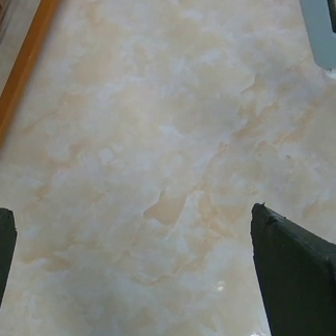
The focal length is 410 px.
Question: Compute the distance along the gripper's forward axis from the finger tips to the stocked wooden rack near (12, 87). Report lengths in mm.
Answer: Estimated 248 mm.

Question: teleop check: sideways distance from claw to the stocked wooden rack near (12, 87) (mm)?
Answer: Around 122 mm to the left.

